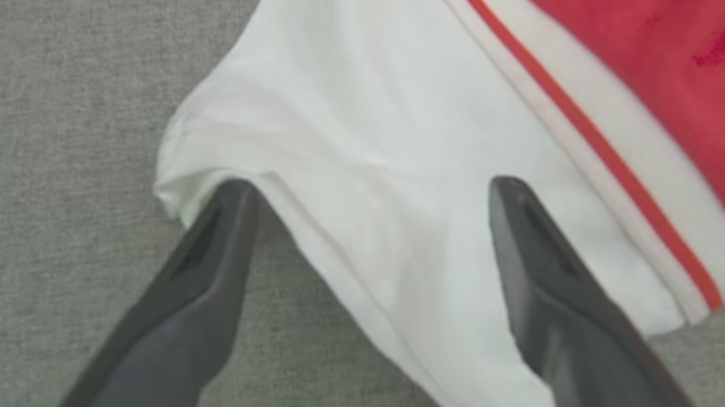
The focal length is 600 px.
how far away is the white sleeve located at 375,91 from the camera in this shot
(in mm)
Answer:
144 mm
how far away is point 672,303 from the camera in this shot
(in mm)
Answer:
130 mm
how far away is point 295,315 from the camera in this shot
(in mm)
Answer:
135 mm
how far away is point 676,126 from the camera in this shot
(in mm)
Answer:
133 mm
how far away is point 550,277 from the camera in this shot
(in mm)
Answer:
82 mm
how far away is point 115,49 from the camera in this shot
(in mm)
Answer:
156 mm
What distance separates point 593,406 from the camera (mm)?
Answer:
70 mm
